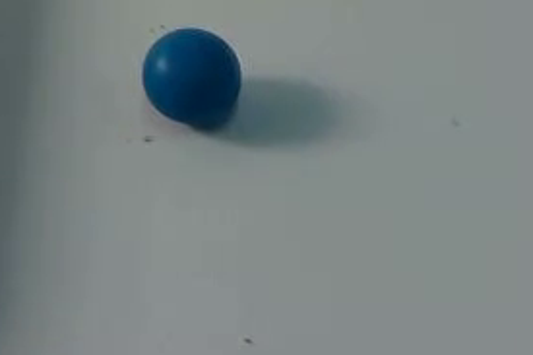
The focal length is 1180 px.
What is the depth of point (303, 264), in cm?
47.6
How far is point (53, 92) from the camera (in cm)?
55.7
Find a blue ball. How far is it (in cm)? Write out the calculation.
Location: (192, 72)
Edge pixels: (145, 59), (236, 92)
Size in pixels = √((236 - 145)² + (92 - 59)²) = 97 px
Actual size ≈ 4.2 cm
Depth = focal length · actual size / size in pixels = 1180 · 4.2 / 97 = 51.1 cm
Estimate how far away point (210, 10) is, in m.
0.58
